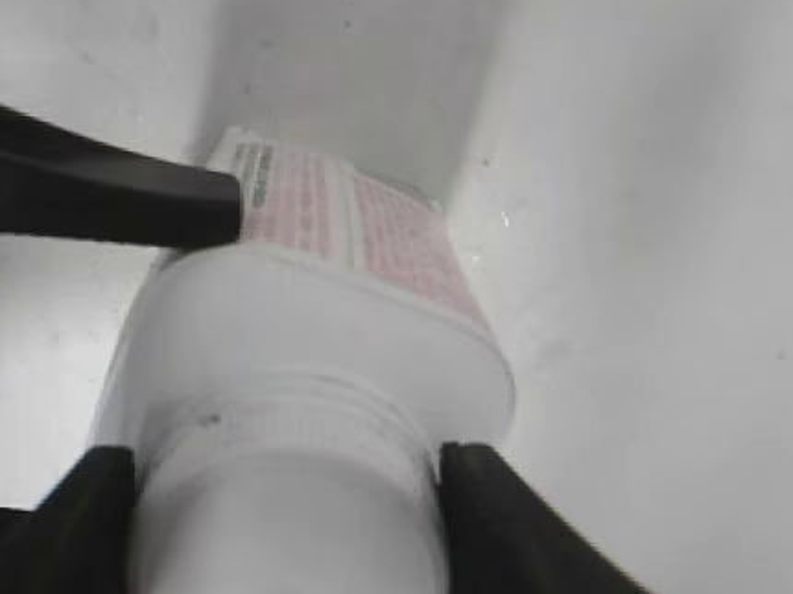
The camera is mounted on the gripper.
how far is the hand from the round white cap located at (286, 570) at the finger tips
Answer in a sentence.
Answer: The gap between the jaw tips and the round white cap located at (286, 570) is about 1.6 centimetres.
